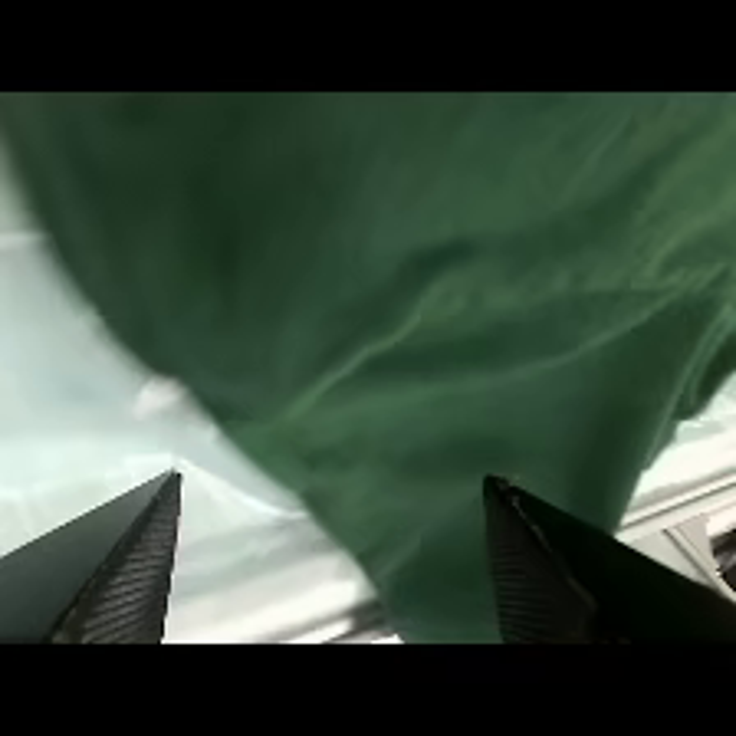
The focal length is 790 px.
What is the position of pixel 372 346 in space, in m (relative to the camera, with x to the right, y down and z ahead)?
(0.007, -0.008, 0.190)

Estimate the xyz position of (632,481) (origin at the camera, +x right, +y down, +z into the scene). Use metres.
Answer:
(0.115, 0.040, 0.314)

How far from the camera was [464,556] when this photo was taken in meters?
0.309

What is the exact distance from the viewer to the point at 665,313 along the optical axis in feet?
0.861

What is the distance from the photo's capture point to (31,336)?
13.8cm

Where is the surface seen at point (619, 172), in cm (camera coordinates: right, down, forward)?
(6.7, -5.0, 19.1)

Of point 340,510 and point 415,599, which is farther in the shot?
point 415,599

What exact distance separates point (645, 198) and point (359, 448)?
0.334 feet

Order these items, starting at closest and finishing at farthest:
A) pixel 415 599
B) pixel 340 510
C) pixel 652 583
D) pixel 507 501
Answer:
pixel 652 583, pixel 507 501, pixel 340 510, pixel 415 599

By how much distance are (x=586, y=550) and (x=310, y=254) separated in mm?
92

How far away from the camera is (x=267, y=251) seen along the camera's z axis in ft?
0.497

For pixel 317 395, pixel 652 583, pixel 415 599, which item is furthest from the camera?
pixel 415 599

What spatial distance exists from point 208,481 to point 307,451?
1.11 inches

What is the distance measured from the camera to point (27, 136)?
11.2 cm

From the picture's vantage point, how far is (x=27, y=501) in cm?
17.0

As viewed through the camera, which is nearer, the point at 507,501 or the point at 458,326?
the point at 507,501

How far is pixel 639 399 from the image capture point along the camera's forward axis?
293 mm

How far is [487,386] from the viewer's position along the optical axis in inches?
9.31

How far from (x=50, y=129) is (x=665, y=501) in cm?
40.4

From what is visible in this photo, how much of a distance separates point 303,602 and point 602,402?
0.431ft

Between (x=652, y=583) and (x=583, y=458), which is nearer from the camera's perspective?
(x=652, y=583)

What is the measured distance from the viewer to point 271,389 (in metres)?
0.181

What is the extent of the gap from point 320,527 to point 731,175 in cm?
15.7
